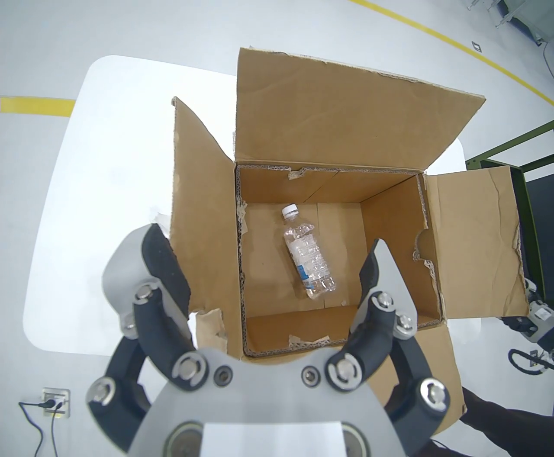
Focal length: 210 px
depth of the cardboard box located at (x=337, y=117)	0.233m
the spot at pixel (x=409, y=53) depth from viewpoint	1.598m
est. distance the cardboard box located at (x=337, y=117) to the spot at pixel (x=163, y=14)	1.638m
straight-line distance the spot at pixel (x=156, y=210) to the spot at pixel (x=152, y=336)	0.363m
